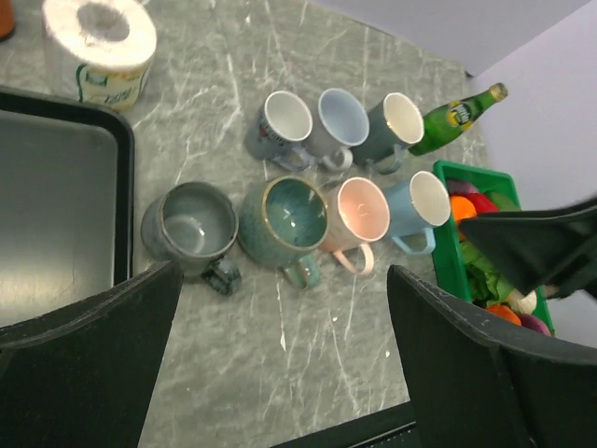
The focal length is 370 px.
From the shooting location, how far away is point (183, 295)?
41.9 centimetres

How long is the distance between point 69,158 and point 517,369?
45.0 cm

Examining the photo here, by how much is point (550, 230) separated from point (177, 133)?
0.415m

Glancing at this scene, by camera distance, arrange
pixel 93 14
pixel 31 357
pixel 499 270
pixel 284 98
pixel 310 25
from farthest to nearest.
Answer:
pixel 310 25
pixel 284 98
pixel 93 14
pixel 499 270
pixel 31 357

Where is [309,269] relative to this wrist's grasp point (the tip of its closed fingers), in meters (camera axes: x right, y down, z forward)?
(0.021, 0.035, 0.301)

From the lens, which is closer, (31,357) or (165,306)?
(31,357)

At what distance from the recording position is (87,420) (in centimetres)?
8.5

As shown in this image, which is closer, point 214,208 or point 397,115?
point 214,208

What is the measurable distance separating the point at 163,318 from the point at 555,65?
97.1cm

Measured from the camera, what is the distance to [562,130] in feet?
2.529

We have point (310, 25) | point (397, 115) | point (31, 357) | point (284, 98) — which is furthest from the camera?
point (310, 25)

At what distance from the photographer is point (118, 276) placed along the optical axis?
15.05 inches

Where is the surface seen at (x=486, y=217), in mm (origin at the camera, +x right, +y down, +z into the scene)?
(154, -8, 295)

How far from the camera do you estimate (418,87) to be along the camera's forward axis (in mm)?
786

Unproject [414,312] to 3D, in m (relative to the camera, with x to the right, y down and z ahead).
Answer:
(0.037, 0.027, 0.114)

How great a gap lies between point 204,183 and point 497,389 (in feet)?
1.128

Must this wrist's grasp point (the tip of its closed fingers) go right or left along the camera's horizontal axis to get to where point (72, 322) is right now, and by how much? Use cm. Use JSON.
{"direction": "left", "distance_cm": 4.7}

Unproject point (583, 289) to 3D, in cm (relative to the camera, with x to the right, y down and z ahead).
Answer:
(22.5, 5.0, 28.3)

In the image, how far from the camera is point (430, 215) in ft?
1.748

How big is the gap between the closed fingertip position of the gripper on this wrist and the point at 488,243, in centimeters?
21.7

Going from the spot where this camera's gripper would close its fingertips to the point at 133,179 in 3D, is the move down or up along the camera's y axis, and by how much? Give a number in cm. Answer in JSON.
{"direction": "up", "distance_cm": 7.0}

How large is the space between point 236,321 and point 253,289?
0.147 ft

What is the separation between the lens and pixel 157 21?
49.8 cm

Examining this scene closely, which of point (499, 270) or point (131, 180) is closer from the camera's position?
point (499, 270)

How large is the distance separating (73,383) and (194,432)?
0.365 meters

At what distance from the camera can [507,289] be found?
0.592 meters

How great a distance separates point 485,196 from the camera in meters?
0.726
